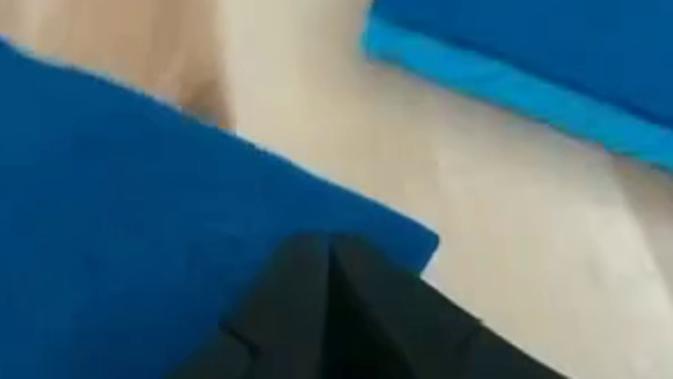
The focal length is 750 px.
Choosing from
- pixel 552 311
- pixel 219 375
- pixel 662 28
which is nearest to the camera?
pixel 219 375

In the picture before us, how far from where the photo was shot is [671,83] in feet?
0.58

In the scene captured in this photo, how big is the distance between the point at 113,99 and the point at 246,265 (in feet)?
0.13

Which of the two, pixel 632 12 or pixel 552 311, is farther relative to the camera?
pixel 632 12

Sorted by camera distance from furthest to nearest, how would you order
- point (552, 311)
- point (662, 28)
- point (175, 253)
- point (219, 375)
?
point (662, 28), point (552, 311), point (175, 253), point (219, 375)

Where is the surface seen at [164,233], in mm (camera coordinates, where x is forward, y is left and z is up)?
(112, 26, -7)

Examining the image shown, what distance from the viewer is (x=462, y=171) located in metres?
0.17

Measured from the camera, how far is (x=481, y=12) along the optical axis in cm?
17.8

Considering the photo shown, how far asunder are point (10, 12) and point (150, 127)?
66mm

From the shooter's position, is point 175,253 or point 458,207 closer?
point 175,253

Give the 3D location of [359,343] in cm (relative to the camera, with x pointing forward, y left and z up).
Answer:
(8.1, -0.2, -1.6)

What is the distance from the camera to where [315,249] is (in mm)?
98

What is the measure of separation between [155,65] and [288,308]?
10.1 cm

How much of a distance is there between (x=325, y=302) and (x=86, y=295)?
40mm

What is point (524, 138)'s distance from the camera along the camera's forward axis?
0.580 ft

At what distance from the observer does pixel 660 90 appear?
17.6 centimetres

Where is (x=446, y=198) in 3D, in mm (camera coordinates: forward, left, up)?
(163, -23, -2)

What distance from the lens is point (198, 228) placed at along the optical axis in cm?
11.4

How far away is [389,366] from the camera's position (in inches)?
2.77

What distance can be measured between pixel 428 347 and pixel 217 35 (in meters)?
0.12

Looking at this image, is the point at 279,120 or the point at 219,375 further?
the point at 279,120

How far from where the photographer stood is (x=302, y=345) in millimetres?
71

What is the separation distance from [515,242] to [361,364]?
89 millimetres
